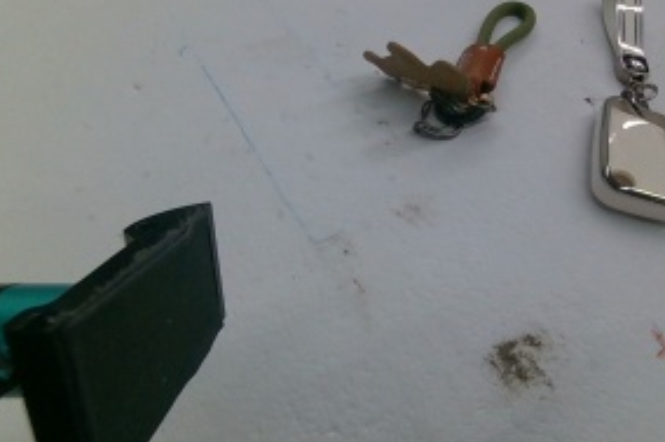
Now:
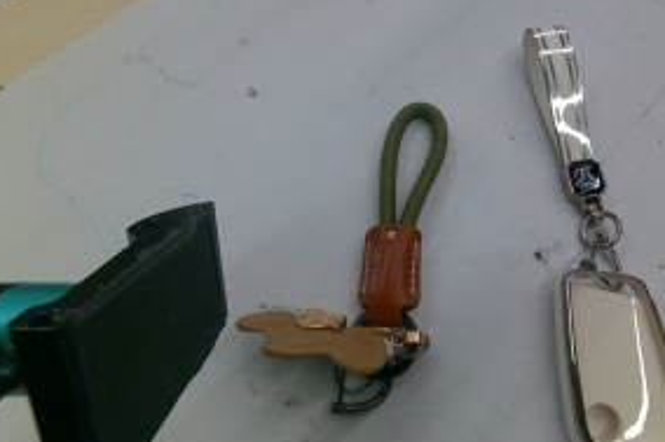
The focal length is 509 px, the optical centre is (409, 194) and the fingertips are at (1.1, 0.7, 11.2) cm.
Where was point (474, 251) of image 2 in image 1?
[539, 86]
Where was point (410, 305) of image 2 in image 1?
[488, 84]
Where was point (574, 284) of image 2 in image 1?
[615, 107]
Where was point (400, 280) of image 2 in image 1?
[484, 69]
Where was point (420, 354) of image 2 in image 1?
[489, 110]
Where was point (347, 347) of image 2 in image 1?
[440, 78]
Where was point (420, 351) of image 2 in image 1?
[489, 107]
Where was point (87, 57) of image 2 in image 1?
out of view
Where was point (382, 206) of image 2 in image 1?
[479, 40]
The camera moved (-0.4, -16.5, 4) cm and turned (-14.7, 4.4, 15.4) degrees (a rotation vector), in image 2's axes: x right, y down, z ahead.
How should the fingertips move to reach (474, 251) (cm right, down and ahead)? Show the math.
Same point in image 1: (539, 86)
Lens distortion: small
Without the rotation = (539, 86) rotated by (14.7, -4.4, -15.4) degrees = (455, -87)
Disparity in y = -87 − 251 = -338 px
Pixels from centre = -87 − 194 = -281 px
Depth = (focal length × move down − pixels from centre × move ahead) ÷ disparity = (509 × (-16.5) − (-281) × 4) ÷ (-338) = (-8398.5 − (-1124)) ÷ (-338) = -7274.5 ÷ (-338) = 21.5 cm
Right of the camera = (x − centre x) × depth ÷ focal length = (474 − 409) × 21.5 ÷ 509 = 2.7 cm
Down from the camera = (y − centre y) × depth ÷ focal length = (251 − 194) × 21.5 ÷ 509 = 2.4 cm
From the fingertips = (right, down, depth) − fingertips = (2.7, 2.4, 21.5) − (1.1, 0.7, 11.2) = (1.6, 1.7, 10.3) cm
Between the fingers? no
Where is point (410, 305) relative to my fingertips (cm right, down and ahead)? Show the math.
Same point in image 1: (488, 84)
Lens distortion: small
Without the rotation = (488, 84) rotated by (14.7, -4.4, -15.4) degrees = (401, -75)
Disparity in y = -75 − 305 = -380 px
Pixels from centre = -75 − 194 = -269 px
Depth = (focal length × move down − pixels from centre × move ahead) ÷ disparity = (509 × (-16.5) − (-269) × 4) ÷ (-380) = (-8398.5 − (-1076)) ÷ (-380) = -7322.5 ÷ (-380) = 19.3 cm
Right of the camera = (x − centre x) × depth ÷ focal length = (410 − 409) × 19.3 ÷ 509 = 0.0 cm
Down from the camera = (y − centre y) × depth ÷ focal length = (305 − 194) × 19.3 ÷ 509 = 4.2 cm
From the fingertips = (right, down, depth) − fingertips = (0.0, 4.2, 19.3) − (1.1, 0.7, 11.2) = (-1.1, 3.5, 8.1) cm
Between the fingers? no
